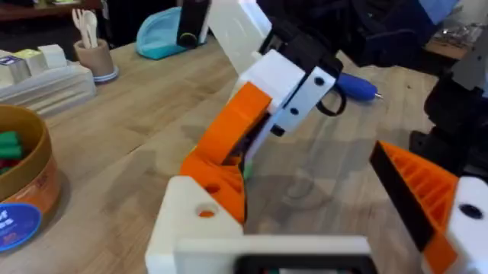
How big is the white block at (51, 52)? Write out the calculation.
Physical span ~ 4.1 cm
Edge pixels: (49, 45), (56, 67)
Span in pixels = sqrt((56 - 49)**2 + (67 - 45)**2) = 23 px
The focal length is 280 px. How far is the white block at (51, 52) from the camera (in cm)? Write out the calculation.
Distance = focal length * physical span / span in pixels = 280 * 4.1 / 23 = 49.9 cm
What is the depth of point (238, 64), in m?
0.275
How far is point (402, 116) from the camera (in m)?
0.598
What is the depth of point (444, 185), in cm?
12.4
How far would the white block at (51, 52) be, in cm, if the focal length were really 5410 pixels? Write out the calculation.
Distance = focal length * physical span / span in pixels = 5410 * 4.1 / 23 = 964.4 cm
